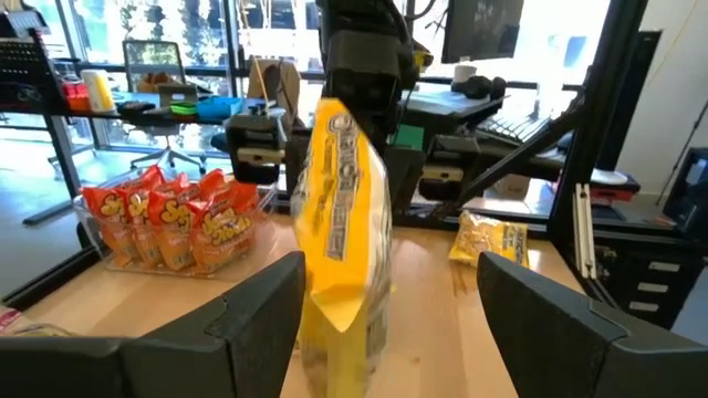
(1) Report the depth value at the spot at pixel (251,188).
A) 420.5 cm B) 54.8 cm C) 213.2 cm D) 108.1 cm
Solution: B
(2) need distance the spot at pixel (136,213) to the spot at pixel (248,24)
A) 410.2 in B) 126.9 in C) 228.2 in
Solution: B
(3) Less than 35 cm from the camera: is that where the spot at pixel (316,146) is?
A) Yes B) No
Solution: A
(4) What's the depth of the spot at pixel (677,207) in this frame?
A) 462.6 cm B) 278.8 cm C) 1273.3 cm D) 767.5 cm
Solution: B
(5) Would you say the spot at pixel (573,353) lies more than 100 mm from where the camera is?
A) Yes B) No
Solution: B
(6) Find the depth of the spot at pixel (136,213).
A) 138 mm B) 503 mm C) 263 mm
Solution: B
